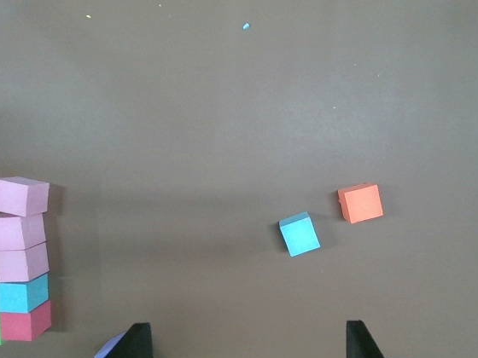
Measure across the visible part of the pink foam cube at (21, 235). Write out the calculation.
Real size: about 6.1 cm
Edge pixels: (21, 216), (21, 249)
Size in the image = 249 - 216 = 33 px
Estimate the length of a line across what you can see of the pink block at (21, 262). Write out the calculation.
Real size: about 5.9 cm
Edge pixels: (19, 251), (25, 281)
Size in the image = sqrt((25 - 19)^2 + (281 - 251)^2) = 31 px
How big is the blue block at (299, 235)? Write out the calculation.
Real size: about 7.3 cm
Edge pixels: (292, 216), (305, 252)
Size in the image = sqrt((305 - 292)^2 + (252 - 216)^2) = 38 px
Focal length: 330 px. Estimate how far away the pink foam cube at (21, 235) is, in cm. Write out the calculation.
Distance = focal length * real size / size in the image = 330 * 6.1 / 33 = 61.0 cm
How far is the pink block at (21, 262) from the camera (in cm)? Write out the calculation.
Distance = focal length * real size / size in the image = 330 * 5.9 / 31 = 62.8 cm
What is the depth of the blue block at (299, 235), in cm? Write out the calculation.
Distance = focal length * real size / size in the image = 330 * 7.3 / 38 = 63.4 cm
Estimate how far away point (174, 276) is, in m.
0.68
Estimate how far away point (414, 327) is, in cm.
70.1
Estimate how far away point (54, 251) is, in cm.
67.6
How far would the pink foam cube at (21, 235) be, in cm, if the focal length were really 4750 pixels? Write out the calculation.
Distance = focal length * real size / size in the image = 4750 * 6.1 / 33 = 878.0 cm
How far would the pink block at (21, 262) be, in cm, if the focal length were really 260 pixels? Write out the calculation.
Distance = focal length * real size / size in the image = 260 * 5.9 / 31 = 49.5 cm
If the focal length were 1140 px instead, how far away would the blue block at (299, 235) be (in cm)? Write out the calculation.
Distance = focal length * real size / size in the image = 1140 * 7.3 / 38 = 219.0 cm
